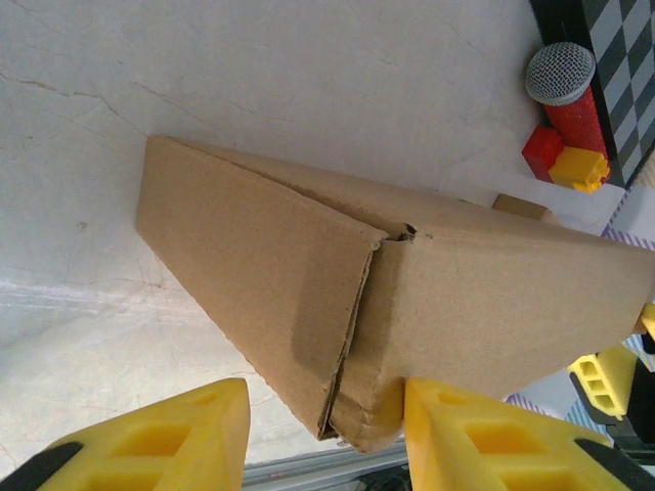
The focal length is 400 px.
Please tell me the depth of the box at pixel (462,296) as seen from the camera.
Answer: Approx. 0.096 meters
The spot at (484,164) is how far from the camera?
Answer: Approx. 0.376 meters
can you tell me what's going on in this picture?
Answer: a gripper is near a brown cardboard box on a pale, creased surface, with a few colorful objects and a checkered pattern off to the side.
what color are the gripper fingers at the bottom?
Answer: the gripper fingers are yellow.
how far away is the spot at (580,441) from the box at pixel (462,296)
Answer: Approx. 0.040 meters
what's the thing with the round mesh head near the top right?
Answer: it looks like a microphone.
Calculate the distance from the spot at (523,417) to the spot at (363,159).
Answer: Approx. 0.233 meters
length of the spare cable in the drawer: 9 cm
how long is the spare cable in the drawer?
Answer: the spare cable is 9 cm long.
